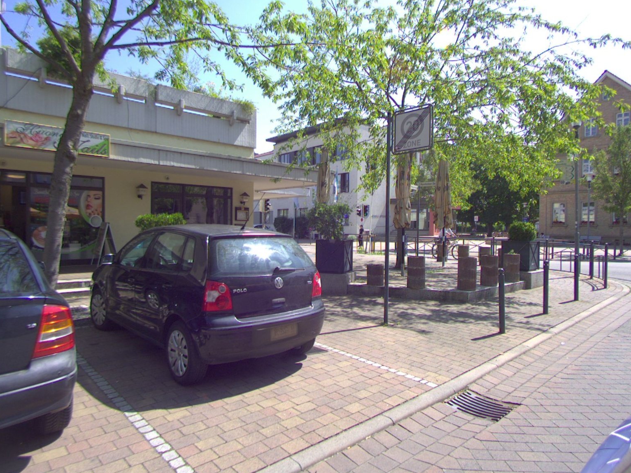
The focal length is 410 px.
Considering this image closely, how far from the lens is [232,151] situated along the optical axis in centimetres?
1417

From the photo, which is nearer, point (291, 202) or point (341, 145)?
point (341, 145)

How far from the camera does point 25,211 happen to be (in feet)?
58.8

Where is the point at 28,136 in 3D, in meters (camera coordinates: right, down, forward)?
(-6.00, -2.00, 8.21)

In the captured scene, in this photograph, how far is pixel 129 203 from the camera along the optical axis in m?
11.8

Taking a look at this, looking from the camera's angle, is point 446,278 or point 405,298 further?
point 446,278

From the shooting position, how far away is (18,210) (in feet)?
58.2

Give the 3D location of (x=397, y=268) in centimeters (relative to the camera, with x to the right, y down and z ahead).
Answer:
(236, 90, 1197)

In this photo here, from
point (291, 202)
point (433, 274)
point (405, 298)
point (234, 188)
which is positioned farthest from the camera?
point (291, 202)

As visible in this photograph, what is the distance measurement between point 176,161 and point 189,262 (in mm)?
7410

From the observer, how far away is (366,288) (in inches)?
337

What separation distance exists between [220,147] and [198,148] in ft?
2.76

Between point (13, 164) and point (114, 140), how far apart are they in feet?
9.26

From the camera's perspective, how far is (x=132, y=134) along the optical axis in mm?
11825

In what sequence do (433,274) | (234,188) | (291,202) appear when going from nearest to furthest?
1. (433,274)
2. (234,188)
3. (291,202)

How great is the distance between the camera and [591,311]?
288 inches

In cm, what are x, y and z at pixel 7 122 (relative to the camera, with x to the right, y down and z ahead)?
(-764, -272, 972)

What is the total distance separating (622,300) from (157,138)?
1241 cm

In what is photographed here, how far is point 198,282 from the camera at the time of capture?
370 cm

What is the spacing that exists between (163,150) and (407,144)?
6762 mm

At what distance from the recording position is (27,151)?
8.84m

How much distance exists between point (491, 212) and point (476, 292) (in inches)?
2229

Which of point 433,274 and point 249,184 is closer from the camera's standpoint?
point 433,274
